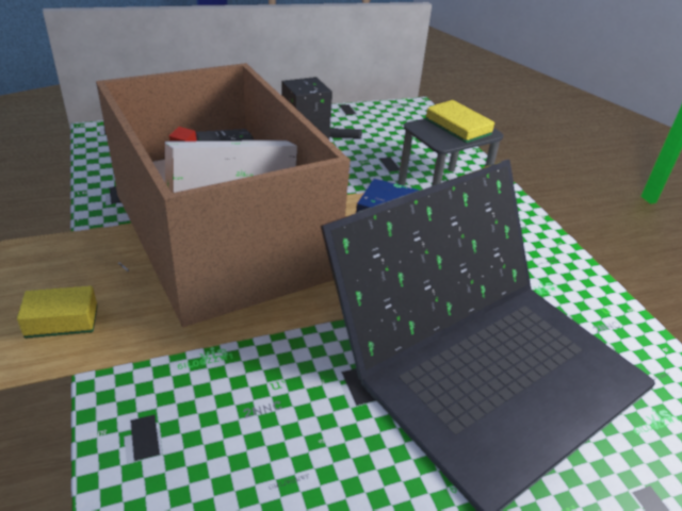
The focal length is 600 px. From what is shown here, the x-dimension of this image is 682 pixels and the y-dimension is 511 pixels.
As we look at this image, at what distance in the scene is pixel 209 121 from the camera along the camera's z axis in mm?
1116

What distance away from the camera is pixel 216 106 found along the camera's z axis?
43.53 inches

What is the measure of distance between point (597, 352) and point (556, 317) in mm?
82

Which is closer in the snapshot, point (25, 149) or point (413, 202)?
point (413, 202)

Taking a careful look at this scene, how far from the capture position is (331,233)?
2.494ft

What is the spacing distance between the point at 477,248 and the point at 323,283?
25.1cm

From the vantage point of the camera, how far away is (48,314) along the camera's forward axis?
0.820m

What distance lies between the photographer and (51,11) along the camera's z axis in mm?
1255

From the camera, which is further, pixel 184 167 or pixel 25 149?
pixel 25 149

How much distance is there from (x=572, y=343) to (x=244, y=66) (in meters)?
0.728

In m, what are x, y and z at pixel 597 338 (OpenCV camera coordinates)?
(0.388, 0.125, 0.893)

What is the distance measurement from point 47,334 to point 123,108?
0.405m

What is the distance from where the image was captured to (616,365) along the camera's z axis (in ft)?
2.793

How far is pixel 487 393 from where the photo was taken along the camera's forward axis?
796 mm

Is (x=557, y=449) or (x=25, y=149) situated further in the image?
(x=25, y=149)

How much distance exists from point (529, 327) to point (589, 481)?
0.819ft

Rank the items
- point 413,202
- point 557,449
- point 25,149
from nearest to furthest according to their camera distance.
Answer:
point 557,449 < point 413,202 < point 25,149

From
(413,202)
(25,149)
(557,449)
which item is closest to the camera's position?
(557,449)

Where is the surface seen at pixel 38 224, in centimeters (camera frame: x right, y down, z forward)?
(-107.0, -11.2, 216.5)

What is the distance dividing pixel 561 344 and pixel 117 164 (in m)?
0.768

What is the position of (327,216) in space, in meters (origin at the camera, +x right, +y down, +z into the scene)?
(-0.019, -0.057, 0.886)

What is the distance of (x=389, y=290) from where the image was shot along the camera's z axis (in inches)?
32.13

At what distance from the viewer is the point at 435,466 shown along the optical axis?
0.719 meters
